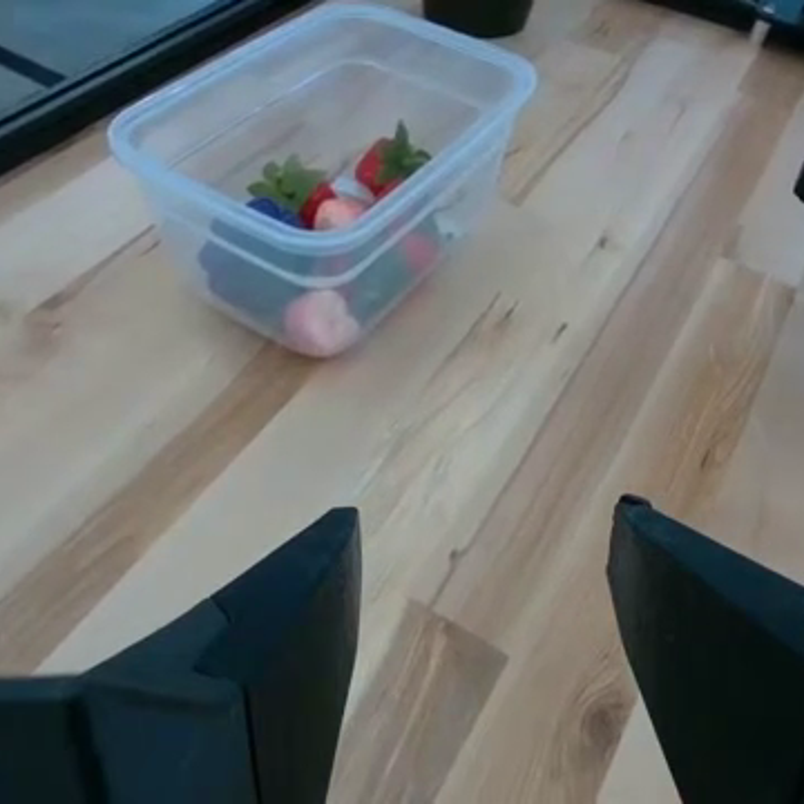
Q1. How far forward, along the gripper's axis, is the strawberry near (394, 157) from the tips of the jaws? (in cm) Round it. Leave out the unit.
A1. 31

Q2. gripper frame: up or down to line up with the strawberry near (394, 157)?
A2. up

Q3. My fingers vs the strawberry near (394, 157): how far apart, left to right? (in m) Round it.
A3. 0.02 left

